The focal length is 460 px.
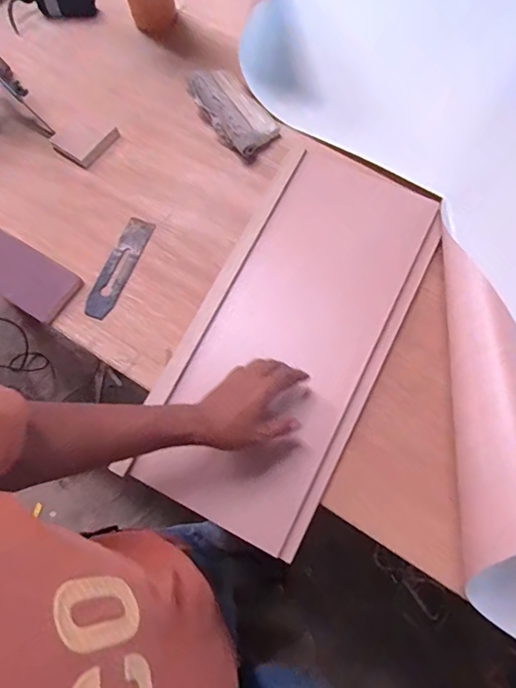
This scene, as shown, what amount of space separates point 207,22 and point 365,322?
28.38 inches

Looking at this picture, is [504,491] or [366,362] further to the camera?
[366,362]

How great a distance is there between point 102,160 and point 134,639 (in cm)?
77.5

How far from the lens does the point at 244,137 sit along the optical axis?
2.476ft

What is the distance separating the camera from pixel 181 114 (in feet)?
2.72

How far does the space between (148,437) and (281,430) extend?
16.3cm

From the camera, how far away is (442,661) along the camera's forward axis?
128.1 centimetres

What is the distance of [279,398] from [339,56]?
28.60 inches

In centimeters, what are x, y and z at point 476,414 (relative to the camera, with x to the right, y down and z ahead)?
(26.0, 8.4, 55.0)

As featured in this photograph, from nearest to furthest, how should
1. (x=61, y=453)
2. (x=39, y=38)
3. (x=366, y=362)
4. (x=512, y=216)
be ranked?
(x=61, y=453) < (x=366, y=362) < (x=512, y=216) < (x=39, y=38)

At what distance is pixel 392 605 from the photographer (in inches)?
51.61

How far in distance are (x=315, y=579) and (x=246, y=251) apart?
1016 mm

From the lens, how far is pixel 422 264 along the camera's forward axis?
2.307 feet

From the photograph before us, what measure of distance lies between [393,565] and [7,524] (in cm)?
132.3

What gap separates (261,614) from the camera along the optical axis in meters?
1.25

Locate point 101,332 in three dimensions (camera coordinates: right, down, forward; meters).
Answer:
(-0.237, -0.017, 0.700)

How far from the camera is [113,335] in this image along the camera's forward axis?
2.292 feet

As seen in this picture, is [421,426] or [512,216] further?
[512,216]

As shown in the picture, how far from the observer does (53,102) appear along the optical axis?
0.95m

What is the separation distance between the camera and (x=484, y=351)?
57.0cm

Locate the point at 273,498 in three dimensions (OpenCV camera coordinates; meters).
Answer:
(0.021, 0.199, 0.594)

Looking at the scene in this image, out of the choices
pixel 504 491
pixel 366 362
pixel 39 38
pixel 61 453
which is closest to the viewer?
pixel 61 453

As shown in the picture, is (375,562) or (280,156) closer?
(280,156)
